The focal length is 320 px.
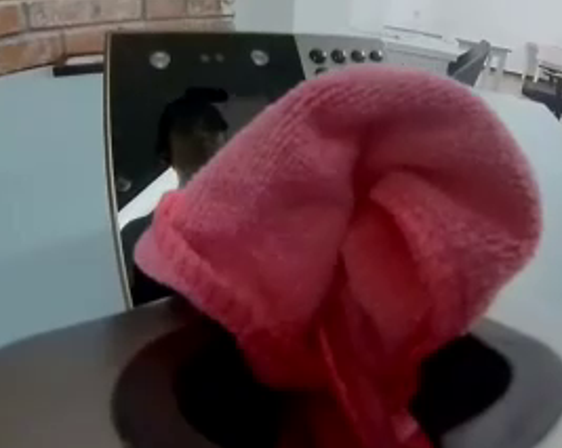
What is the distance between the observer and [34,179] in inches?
8.02

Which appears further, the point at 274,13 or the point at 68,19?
the point at 274,13

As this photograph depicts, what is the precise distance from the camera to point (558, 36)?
2895 mm

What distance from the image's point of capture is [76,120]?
281 millimetres

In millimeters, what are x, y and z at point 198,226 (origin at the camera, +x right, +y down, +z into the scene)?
(-19, 1, 77)

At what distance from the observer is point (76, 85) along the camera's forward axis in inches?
14.03

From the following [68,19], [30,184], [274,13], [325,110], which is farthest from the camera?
[274,13]

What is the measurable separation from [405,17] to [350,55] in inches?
119.04

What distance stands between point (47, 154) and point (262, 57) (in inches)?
8.29

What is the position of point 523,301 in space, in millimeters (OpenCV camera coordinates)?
(122, 48, 144)

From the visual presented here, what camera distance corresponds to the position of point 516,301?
144 millimetres

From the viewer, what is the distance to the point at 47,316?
0.442 ft

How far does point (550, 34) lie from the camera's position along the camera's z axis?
9.634ft

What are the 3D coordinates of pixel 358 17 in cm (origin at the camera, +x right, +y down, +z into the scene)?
(42.6, -112.8, 146.4)

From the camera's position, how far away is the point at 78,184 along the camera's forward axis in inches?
8.22

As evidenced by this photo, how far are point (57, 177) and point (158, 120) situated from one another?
14.9cm

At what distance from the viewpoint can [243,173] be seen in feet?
0.234

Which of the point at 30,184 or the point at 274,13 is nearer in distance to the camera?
the point at 30,184

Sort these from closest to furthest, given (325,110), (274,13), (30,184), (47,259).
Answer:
(325,110) < (47,259) < (30,184) < (274,13)

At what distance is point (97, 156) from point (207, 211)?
0.215 m

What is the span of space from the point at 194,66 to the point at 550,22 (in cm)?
528.8

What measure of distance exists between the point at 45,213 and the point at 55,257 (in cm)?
4.1
